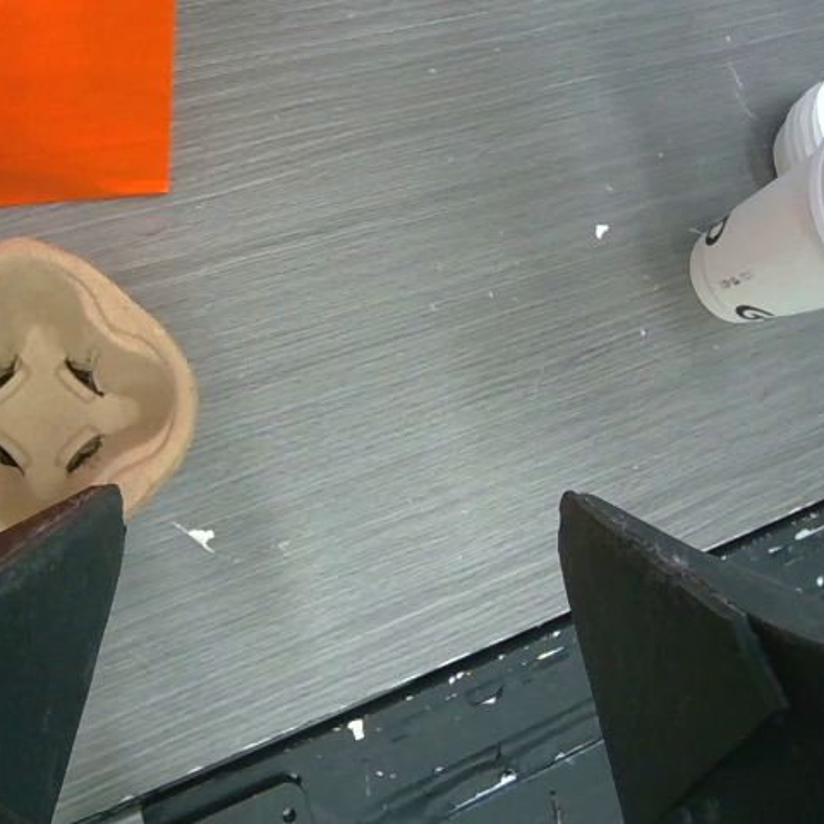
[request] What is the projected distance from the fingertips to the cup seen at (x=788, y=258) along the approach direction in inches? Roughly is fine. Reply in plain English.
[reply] To be level with the cup seen at (x=788, y=258), the gripper must still advance 8 inches.
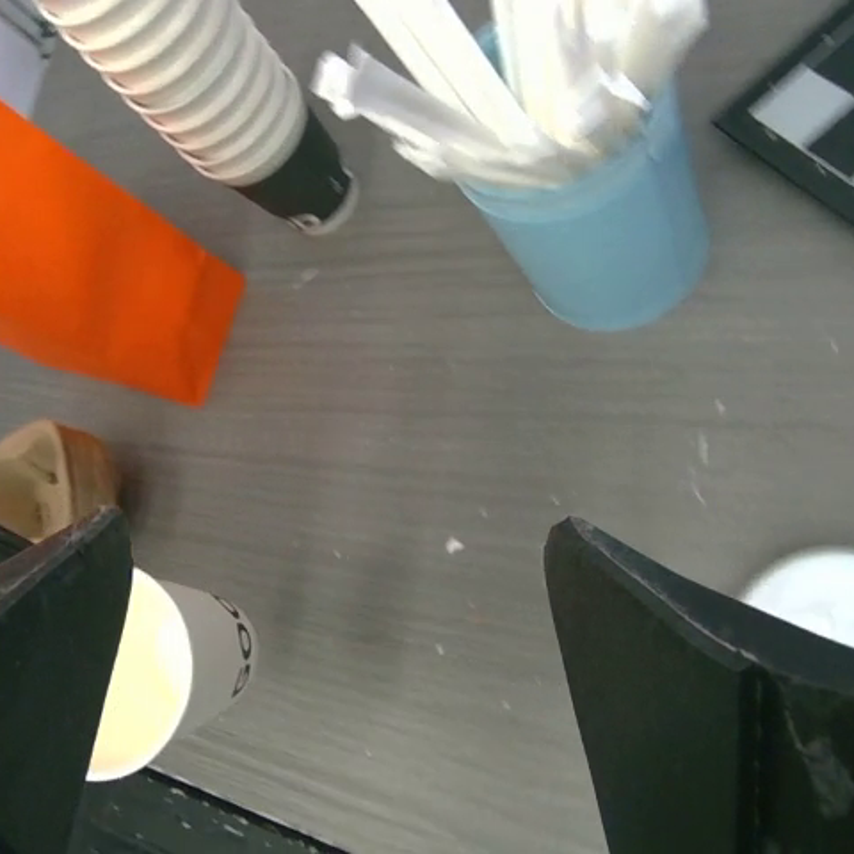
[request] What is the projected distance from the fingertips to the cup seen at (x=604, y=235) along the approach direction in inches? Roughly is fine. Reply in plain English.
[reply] To be level with the cup seen at (x=604, y=235), the gripper must still advance 9 inches.
